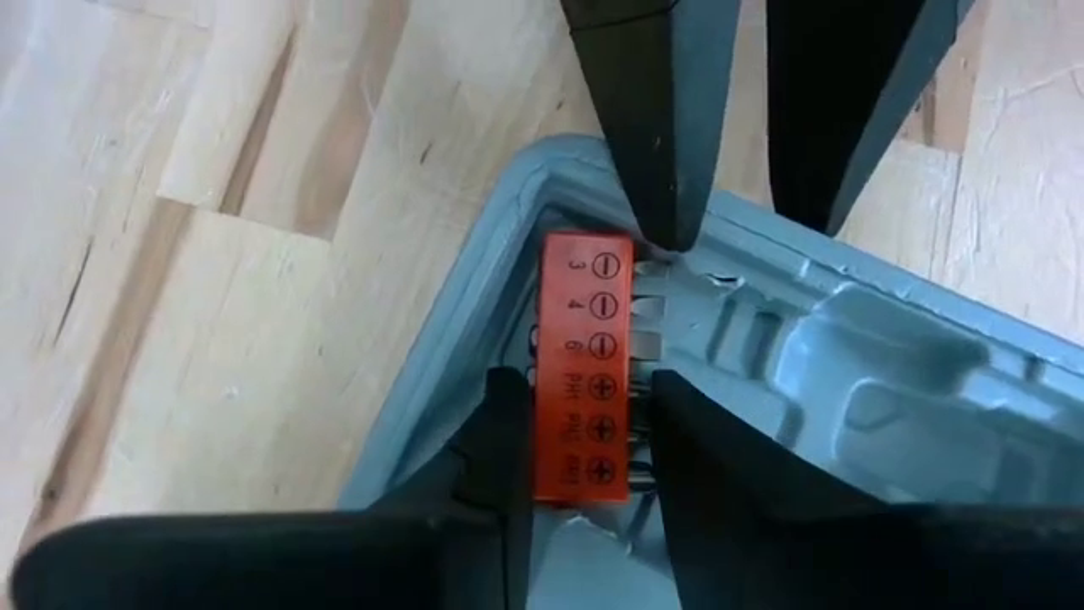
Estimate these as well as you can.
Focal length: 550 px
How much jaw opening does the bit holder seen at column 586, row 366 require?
1.8 cm

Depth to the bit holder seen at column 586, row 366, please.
10.4 cm

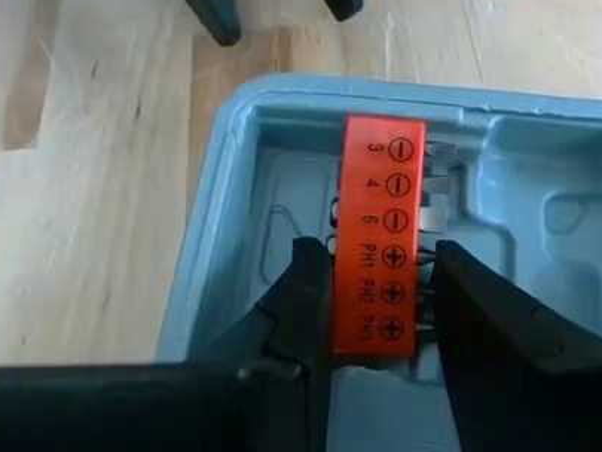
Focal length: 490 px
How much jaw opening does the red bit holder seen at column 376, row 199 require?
1.8 cm

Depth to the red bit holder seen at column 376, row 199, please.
10.6 cm

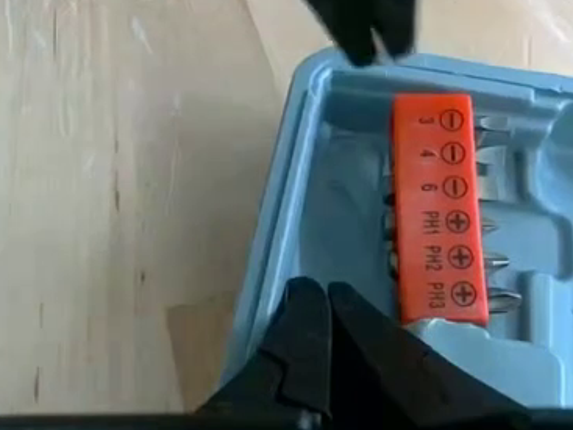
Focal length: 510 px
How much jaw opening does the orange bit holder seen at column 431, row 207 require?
2.0 cm

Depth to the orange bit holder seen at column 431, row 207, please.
11.6 cm

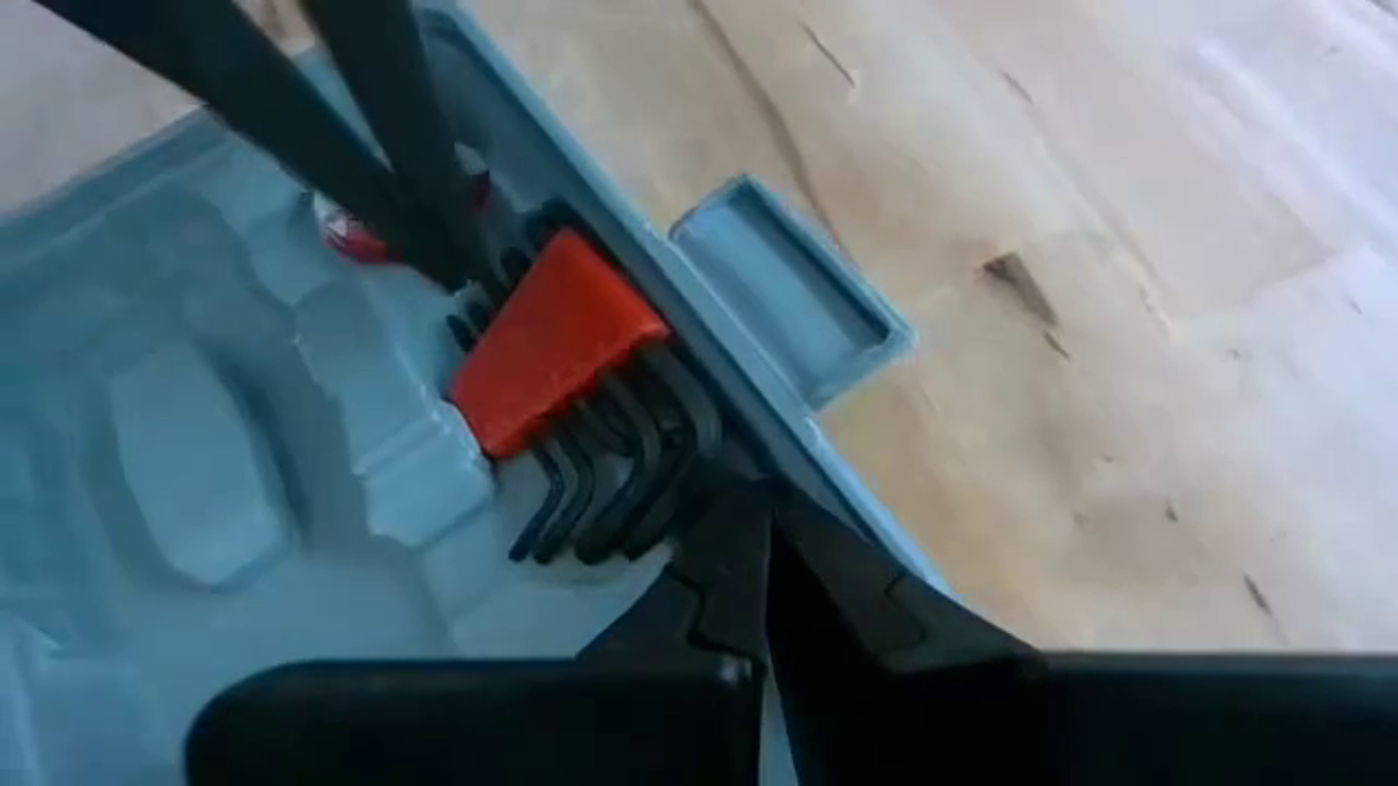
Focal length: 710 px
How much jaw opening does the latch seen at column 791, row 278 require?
1.8 cm

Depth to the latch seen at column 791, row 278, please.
11.0 cm

